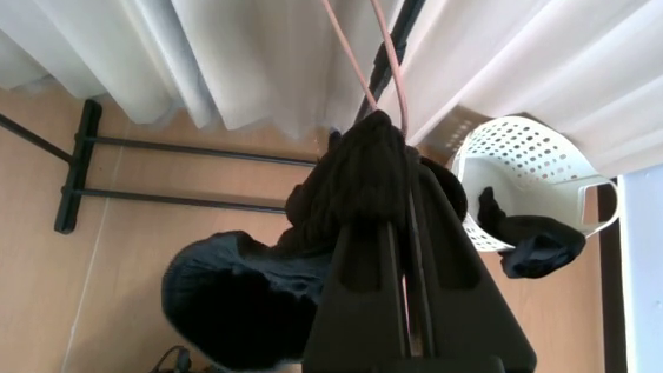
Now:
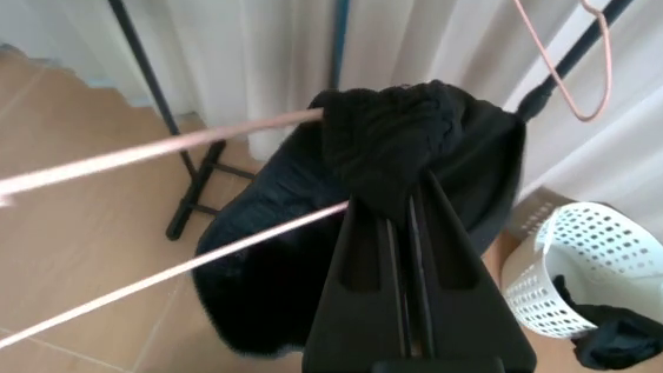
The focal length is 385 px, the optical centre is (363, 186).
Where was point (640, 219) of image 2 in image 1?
[557, 125]
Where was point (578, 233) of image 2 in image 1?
[502, 145]
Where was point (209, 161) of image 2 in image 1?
[83, 136]
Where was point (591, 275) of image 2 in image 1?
[518, 183]
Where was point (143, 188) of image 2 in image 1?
[12, 182]
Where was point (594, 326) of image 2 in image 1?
[512, 246]
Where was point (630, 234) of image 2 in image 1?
[549, 141]
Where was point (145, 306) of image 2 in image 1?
[55, 310]
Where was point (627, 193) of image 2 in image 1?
[541, 103]
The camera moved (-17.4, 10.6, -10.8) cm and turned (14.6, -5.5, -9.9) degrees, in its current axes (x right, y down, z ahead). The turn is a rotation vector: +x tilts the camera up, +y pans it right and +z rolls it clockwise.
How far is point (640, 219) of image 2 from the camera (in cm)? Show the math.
Match in image 1: (557, 125)
Lens distortion: small
Corrected for the turn = (557, 125) rotated by (-14.6, 5.5, 9.9) degrees = (606, 262)
Disparity in y = 262 - 219 = 43 px
Pixels from centre = 262 - 186 = 76 px
Depth = (focal length * move down - pixels from centre * move ahead) / disparity = (385 * 10.6 - 76 * (-10.8)) / 43 = (4081 - (-820.8)) / 43 = 4901.8 / 43 = 114.0 cm
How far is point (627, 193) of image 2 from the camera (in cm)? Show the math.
Match in image 1: (541, 103)
Lens distortion: small
Corrected for the turn = (541, 103) rotated by (-14.6, 5.5, 9.9) degrees = (589, 236)
Disparity in y = 236 - 193 = 43 px
Pixels from centre = 236 - 186 = 50 px
Depth = (focal length * move down - pixels from centre * move ahead) / disparity = (385 * 10.6 - 50 * (-10.8)) / 43 = (4081 - (-540)) / 43 = 4621 / 43 = 107.5 cm
